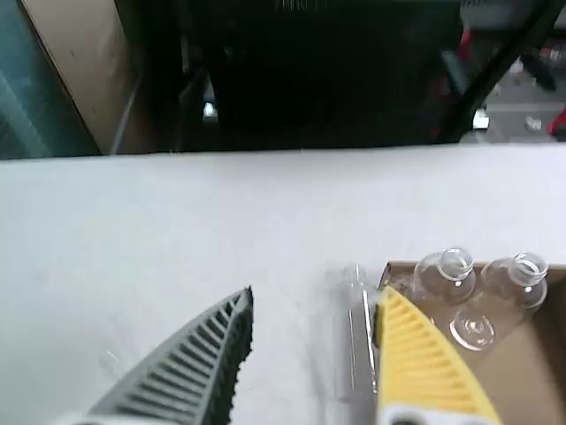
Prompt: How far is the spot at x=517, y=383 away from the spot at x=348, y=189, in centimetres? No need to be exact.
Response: 23

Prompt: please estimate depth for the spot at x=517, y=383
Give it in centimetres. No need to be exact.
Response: 31

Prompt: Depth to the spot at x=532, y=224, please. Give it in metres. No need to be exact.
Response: 0.41

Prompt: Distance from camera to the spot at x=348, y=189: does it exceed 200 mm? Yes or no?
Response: Yes

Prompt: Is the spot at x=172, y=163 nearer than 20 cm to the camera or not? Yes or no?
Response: No

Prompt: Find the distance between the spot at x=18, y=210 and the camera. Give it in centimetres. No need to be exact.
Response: 42

